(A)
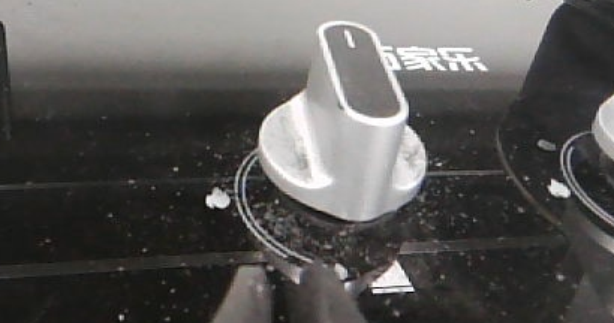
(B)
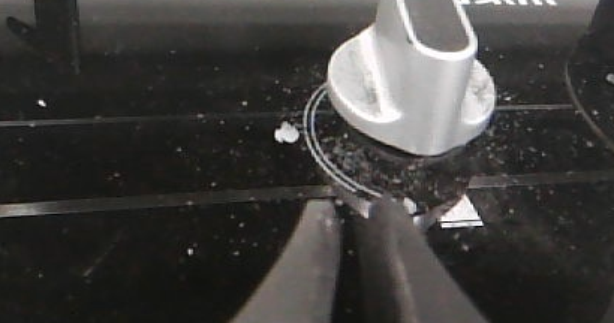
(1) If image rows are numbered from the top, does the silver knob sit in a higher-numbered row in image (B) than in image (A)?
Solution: No.
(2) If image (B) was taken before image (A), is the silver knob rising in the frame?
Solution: No.
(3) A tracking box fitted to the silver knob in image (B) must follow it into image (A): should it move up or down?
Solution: Down.
